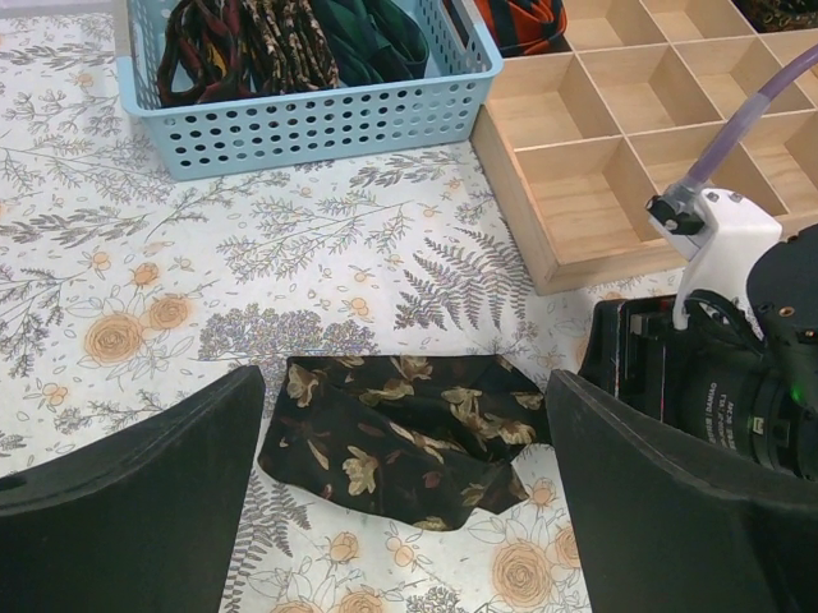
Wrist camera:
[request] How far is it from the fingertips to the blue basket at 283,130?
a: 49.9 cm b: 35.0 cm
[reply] b
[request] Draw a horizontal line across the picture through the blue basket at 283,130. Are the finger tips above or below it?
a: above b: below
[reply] b
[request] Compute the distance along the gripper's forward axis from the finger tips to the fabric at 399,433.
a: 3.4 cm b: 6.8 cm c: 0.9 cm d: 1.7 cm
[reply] b
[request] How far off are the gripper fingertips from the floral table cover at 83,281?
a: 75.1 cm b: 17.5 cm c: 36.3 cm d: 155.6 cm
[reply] c
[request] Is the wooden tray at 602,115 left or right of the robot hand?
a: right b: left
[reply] a
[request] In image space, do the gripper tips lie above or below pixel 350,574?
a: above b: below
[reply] a
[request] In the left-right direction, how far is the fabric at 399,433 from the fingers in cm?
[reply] Left by 0.7 cm
